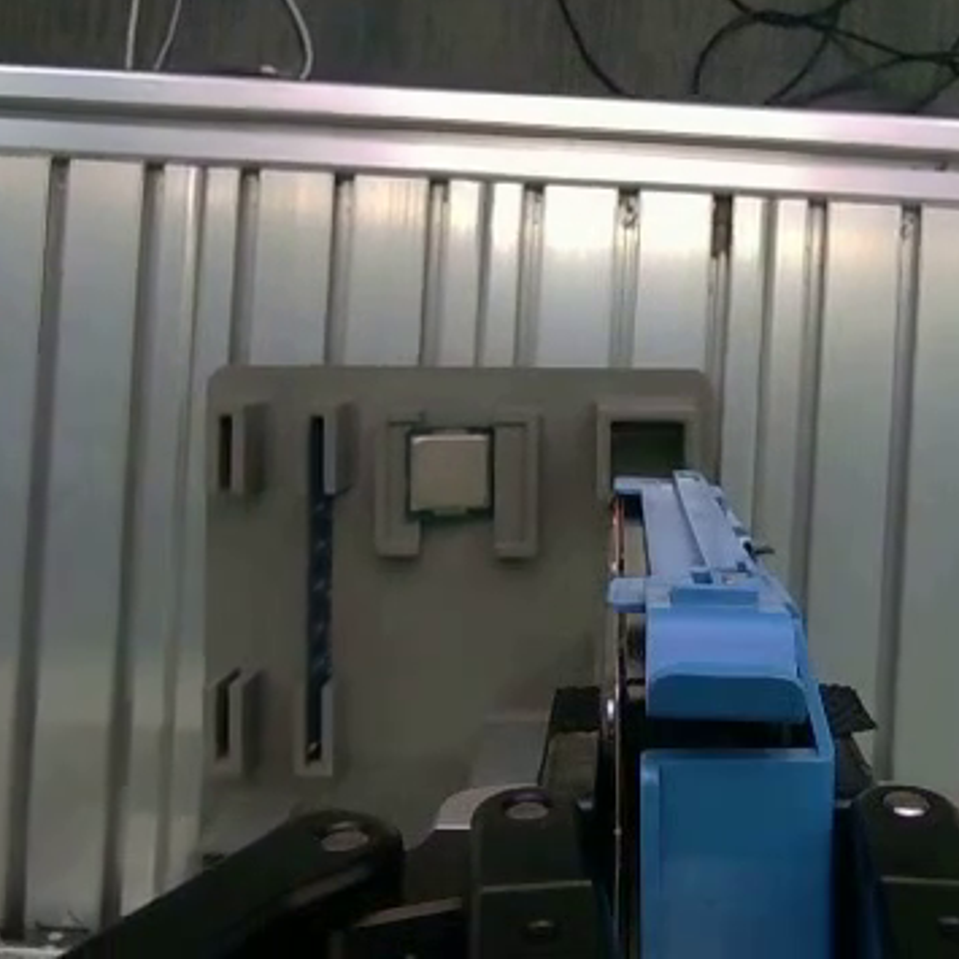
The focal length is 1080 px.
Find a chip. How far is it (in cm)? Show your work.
Location: (444, 474)
Opposite edges: (449, 430), (449, 514)
Span in the image = 514 - 430 = 84 px
Physical span ≈ 3.4 cm
Distance = focal length × physical span / span in the image = 1080 × 3.4 / 84 = 43.7 cm
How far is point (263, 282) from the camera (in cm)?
44.9
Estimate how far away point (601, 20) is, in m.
1.306
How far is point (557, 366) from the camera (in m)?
0.450
